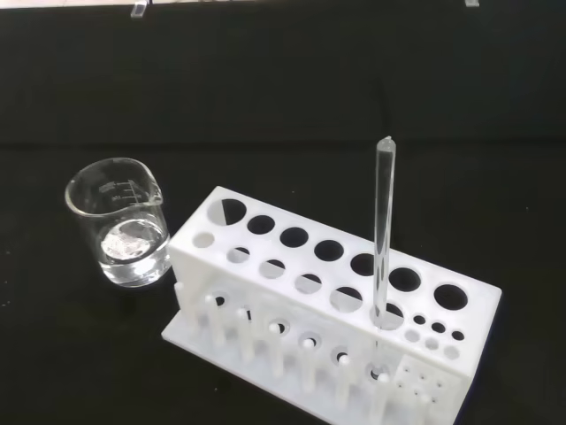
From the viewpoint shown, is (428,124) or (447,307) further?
(428,124)

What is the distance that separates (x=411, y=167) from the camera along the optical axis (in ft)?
1.868

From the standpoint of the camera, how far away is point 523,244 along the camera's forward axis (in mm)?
495

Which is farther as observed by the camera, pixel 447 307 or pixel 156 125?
pixel 156 125

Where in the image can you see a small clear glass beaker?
(122, 235)

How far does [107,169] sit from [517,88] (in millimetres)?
486

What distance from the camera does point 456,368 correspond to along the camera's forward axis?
321mm

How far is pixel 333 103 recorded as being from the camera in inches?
25.65

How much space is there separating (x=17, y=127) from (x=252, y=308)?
0.420 m

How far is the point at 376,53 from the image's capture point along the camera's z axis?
72.0 cm

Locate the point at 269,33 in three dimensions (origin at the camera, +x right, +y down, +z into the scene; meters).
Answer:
(-0.023, -0.256, 0.770)

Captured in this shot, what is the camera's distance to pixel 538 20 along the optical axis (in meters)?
0.759

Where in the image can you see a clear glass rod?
(382, 231)

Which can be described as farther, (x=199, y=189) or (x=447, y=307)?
(x=199, y=189)

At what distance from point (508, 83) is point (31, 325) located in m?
0.583

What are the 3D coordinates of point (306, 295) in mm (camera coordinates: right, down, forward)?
(14, 55, 361)

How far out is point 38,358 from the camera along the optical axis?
43.7 centimetres

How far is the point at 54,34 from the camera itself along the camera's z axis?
2.600 feet

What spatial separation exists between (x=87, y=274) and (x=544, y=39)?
642mm

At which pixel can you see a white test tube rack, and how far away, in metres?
(335, 309), 0.352 metres
